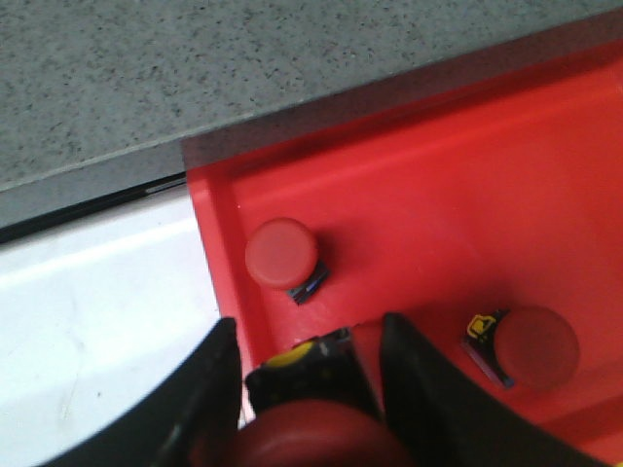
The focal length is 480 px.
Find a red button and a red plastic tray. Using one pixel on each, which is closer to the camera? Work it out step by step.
Red button: pixel (282, 248), depth ~ 24.8 cm
Red plastic tray: pixel (468, 201), depth ~ 32.5 cm
Depths: 24.8 < 32.5
Closer: red button
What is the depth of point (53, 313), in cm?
32.7
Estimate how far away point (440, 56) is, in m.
0.254
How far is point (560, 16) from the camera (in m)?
0.256
